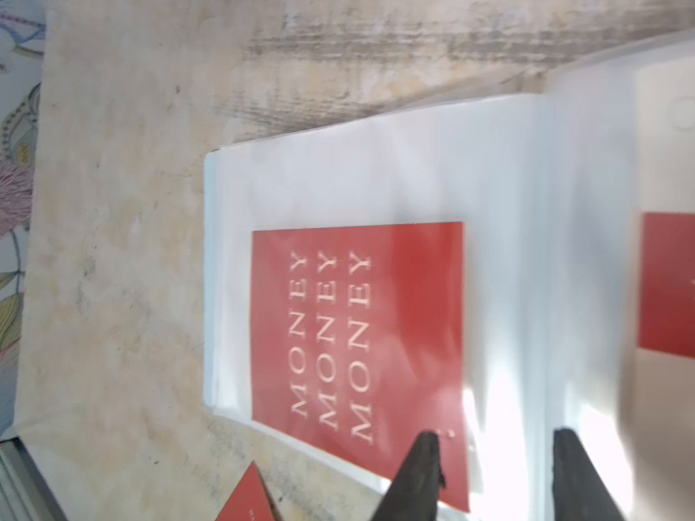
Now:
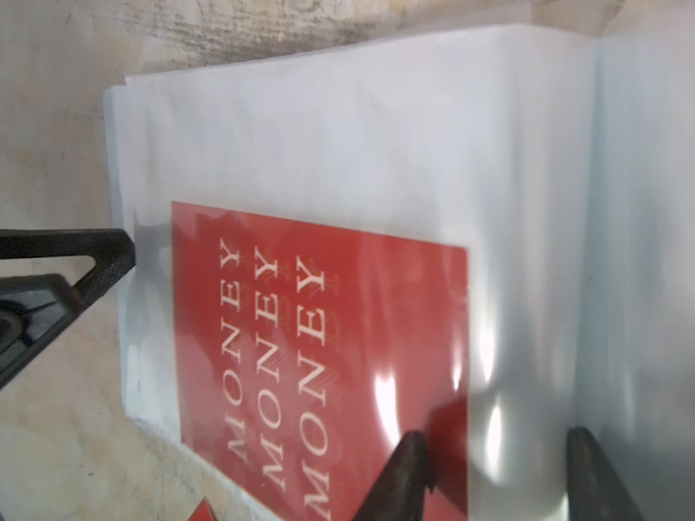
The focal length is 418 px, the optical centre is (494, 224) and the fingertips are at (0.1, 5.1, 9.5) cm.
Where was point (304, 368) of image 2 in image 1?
[353, 329]
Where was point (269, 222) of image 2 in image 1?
[331, 231]
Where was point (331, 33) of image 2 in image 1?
[356, 112]
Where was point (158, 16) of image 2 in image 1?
[238, 103]
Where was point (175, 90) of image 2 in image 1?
[264, 151]
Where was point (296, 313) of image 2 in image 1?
[348, 290]
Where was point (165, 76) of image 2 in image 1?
[254, 142]
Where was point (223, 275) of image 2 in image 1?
[292, 276]
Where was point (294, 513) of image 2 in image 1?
[343, 446]
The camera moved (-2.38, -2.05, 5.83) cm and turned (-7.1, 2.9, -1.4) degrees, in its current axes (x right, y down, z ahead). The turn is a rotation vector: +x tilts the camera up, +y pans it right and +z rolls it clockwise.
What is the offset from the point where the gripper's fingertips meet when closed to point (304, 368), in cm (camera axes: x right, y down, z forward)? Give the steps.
Same point in image 1: (353, 329)
Lens distortion: small
Corrected for the turn = (353, 329) rotated by (7.1, -2.9, 1.4) degrees = (331, 273)
Parallax in y = 273 - 368 = -95 px
Pixels from centre = 273 - 224 = 49 px
Depth = (focal length · move down - pixels from centre · move ahead) / parallax = (418 · (-2.05) - 49 · 5.83) / (-95) = (-856.9 - 285.67) / (-95) = -1142.57 / (-95) = 12.0 cm
Right of the camera ≈ -5.5 cm
Down from the camera ≈ 3.9 cm
Offset = (right, down, depth) - fingertips = (-5.5, 3.9, 12.0) - (0.1, 5.1, 9.5) = (-5.6, -1.2, 2.5) cm
Between the fingers? no
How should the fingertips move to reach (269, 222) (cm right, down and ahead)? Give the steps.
Same point in image 1: (331, 231)
Lens distortion: small
Corrected for the turn = (331, 231) rotated by (7.1, -2.9, 1.4) degrees = (305, 174)
Parallax in y = 174 - 222 = -48 px
Pixels from centre = 174 - 224 = -50 px
Depth = (focal length · move down - pixels from centre · move ahead) / parallax = (418 · (-2.05) - (-50) · 5.83) / (-48) = (-856.9 - (-291.5)) / (-48) = -565.4 / (-48) = 11.8 cm
Right of the camera = (x - centre x) · depth / focal length = (269 - 494) · 11.8 / 418 = -6.4 cm
Down from the camera = (y - centre y) · depth / focal length = (222 - 224) · 11.8 / 418 = -0.1 cm
Offset = (right, down, depth) - fingertips = (-6.4, -0.1, 11.8) - (0.1, 5.1, 9.5) = (-6.5, -5.2, 2.3) cm
Between the fingers? no
